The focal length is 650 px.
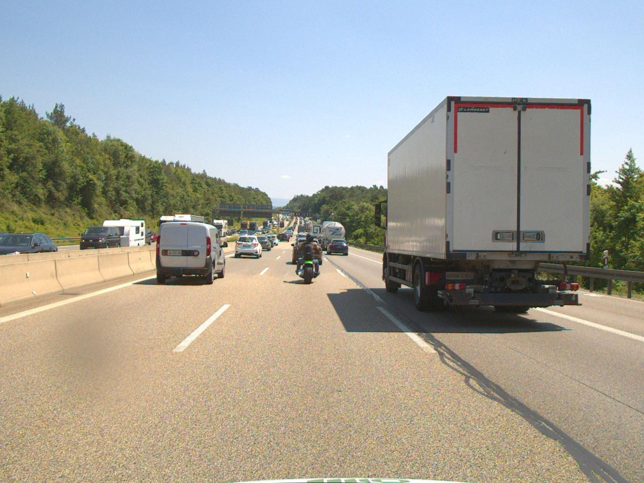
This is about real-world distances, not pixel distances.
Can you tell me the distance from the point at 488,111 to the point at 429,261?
3554 millimetres

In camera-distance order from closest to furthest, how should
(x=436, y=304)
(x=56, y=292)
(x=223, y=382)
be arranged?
(x=223, y=382)
(x=436, y=304)
(x=56, y=292)

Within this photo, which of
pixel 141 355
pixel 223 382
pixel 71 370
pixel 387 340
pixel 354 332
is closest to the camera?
pixel 223 382

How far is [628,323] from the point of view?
1216cm

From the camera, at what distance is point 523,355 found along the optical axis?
864cm

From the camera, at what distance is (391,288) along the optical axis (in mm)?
19079

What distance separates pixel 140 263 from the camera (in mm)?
25144

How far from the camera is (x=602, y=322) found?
40.4 ft

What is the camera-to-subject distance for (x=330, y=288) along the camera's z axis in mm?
19622

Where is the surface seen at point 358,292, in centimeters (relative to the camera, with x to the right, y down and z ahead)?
(102, 138, 1825)

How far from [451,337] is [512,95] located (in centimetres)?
402

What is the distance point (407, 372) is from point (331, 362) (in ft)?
3.28

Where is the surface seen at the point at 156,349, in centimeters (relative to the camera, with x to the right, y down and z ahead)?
(-222, 139, 874)

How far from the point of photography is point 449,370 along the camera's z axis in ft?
25.0

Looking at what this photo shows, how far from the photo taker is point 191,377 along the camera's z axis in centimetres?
705

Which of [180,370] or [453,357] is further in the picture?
[453,357]

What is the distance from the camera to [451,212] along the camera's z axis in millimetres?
11274

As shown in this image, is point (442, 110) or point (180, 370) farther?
point (442, 110)

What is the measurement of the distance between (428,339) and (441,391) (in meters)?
3.50

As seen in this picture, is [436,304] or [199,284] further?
[199,284]

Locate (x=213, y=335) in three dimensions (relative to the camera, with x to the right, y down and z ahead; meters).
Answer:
(-1.66, 1.37, 9.99)

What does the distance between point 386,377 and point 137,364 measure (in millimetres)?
2926

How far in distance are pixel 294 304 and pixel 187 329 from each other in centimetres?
443
